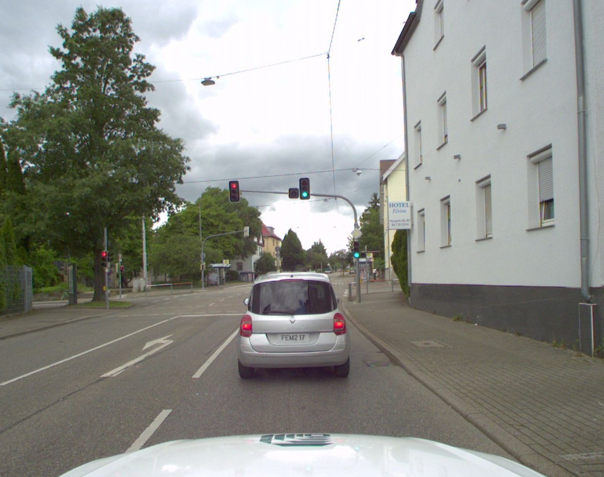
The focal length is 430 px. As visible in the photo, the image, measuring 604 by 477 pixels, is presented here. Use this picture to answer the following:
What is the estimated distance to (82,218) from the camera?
78.5 ft

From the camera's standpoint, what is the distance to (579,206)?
700 centimetres

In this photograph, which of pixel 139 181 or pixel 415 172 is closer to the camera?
pixel 415 172

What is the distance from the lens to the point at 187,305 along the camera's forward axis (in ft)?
77.5

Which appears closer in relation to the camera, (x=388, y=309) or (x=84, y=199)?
(x=388, y=309)

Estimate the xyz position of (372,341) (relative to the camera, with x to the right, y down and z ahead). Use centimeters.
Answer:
(152, 223, 931)

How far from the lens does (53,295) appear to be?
4060 centimetres

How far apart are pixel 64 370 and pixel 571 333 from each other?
8598 millimetres

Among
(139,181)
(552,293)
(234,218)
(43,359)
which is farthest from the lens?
(234,218)

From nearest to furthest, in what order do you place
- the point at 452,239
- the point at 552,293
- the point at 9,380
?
1. the point at 9,380
2. the point at 552,293
3. the point at 452,239

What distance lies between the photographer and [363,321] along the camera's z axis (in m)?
12.6

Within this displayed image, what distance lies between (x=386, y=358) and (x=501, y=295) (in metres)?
3.52

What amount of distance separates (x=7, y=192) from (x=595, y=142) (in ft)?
79.5

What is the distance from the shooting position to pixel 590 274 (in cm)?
679

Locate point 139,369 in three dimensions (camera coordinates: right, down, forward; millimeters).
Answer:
(-2676, 2119, 6830)

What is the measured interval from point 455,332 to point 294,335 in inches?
204

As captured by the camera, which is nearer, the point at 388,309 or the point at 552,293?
the point at 552,293

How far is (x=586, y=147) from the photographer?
695 cm

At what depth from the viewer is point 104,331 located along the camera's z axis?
1270cm

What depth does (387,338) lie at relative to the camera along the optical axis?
30.0ft

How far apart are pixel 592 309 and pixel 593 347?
0.58m

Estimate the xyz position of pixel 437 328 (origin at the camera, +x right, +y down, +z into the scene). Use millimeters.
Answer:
(3247, 2154, 10391)

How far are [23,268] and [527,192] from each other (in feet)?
63.9
